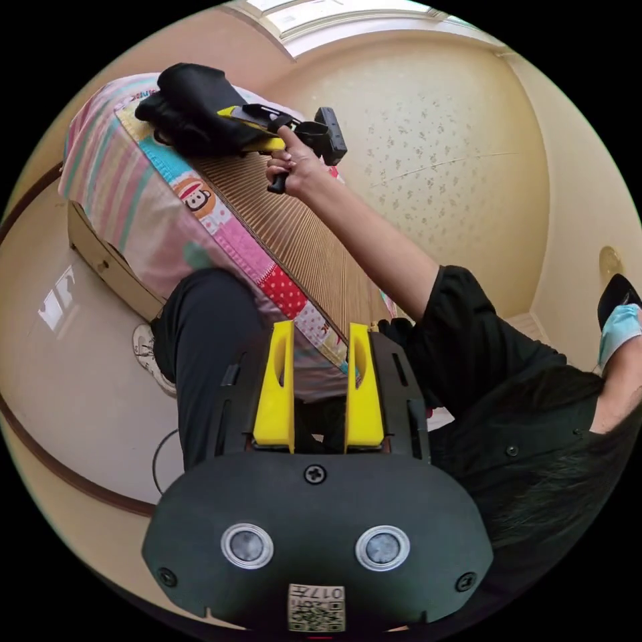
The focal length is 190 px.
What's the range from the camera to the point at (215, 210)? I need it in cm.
24.9
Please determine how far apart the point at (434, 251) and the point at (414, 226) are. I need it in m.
0.371
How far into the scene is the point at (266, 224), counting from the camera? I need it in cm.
36.2
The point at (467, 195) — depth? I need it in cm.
121.0
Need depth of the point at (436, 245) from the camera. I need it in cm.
167.0
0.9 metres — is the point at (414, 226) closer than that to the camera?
no
